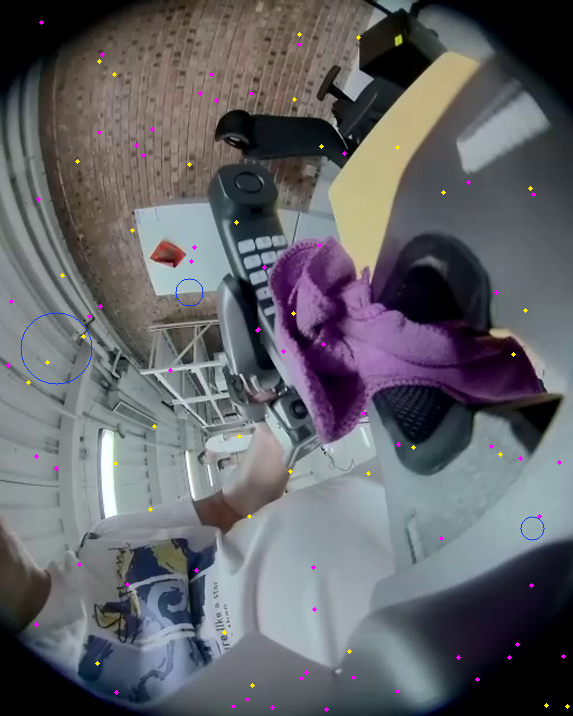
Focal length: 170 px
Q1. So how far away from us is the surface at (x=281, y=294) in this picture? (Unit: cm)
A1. 9.0 centimeters.

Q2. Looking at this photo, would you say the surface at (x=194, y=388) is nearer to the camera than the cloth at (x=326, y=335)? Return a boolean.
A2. False

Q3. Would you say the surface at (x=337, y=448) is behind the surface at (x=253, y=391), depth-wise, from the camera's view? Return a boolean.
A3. True

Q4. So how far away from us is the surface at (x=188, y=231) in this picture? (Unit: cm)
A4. Around 67.1 centimeters.

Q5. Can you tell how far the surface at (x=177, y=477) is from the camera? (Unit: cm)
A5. 315.1 centimeters, roughly.

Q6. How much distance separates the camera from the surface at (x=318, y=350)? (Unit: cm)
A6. About 8.8 centimeters.

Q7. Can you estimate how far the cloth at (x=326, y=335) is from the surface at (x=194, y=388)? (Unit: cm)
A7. Around 365.9 centimeters, point to point.

